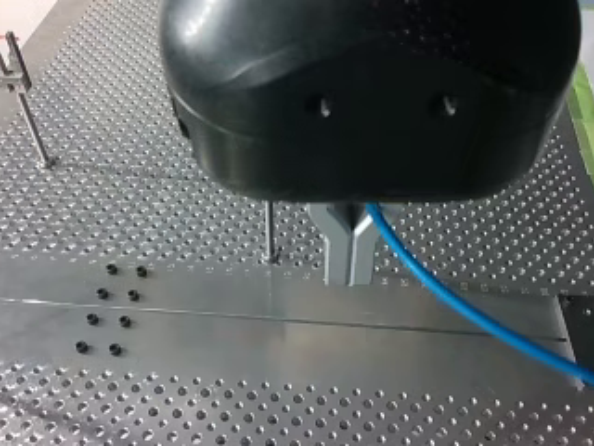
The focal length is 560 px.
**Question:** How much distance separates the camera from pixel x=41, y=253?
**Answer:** 58.7 centimetres.

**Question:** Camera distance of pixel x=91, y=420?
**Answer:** 46.6 centimetres.

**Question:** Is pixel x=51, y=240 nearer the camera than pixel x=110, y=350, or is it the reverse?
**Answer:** Pixel x=110, y=350.

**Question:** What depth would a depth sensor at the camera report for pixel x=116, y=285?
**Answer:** 56.1 centimetres.

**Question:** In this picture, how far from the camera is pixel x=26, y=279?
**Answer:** 56.3 centimetres.

